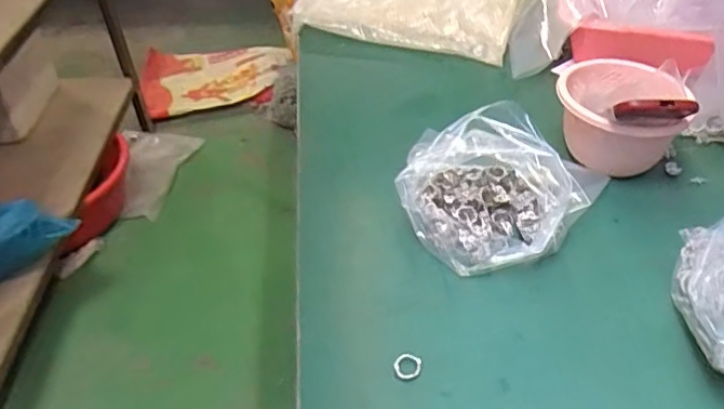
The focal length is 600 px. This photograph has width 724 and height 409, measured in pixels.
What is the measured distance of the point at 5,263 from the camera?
1.20 meters

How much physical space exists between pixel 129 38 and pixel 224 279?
109.0cm

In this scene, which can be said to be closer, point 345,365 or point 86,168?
point 345,365

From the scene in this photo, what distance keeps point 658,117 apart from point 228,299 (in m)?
1.21

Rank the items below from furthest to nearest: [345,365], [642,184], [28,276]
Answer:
[28,276]
[642,184]
[345,365]

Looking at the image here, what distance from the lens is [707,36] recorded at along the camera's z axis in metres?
0.69

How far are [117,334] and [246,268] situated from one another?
317 mm

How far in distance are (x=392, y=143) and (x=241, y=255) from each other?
37.41 inches

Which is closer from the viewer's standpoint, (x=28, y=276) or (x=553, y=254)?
(x=553, y=254)

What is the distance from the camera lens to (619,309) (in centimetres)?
52.1

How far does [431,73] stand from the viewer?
0.83 meters

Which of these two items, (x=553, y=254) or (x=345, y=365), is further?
(x=553, y=254)

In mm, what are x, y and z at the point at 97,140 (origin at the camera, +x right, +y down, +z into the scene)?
(-654, -165, 1623)

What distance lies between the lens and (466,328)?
51.2 cm

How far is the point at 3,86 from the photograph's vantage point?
153.5 cm

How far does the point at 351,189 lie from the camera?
27.10 inches

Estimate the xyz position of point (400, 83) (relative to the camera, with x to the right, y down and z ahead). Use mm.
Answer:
(54, -165, 820)

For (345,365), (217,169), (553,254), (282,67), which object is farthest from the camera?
(282,67)

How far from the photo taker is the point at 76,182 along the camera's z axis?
153.9 centimetres

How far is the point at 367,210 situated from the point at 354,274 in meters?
0.10

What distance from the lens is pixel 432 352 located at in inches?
19.46

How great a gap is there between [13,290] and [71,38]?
1.27 metres

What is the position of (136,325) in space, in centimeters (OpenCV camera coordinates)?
(-51.1, 27.5, 150.3)
